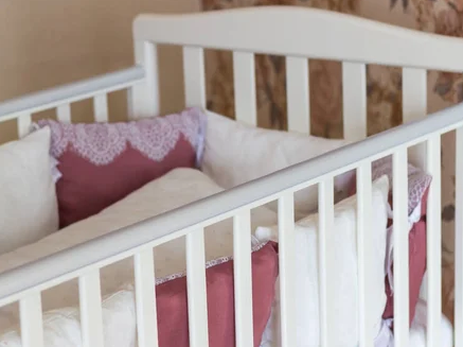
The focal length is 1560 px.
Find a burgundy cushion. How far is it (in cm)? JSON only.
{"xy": [119, 157], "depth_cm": 263.1}
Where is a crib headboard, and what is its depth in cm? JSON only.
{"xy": [353, 54], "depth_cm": 245.1}
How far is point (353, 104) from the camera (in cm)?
251.4
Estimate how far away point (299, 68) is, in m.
2.565
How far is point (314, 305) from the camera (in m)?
2.224
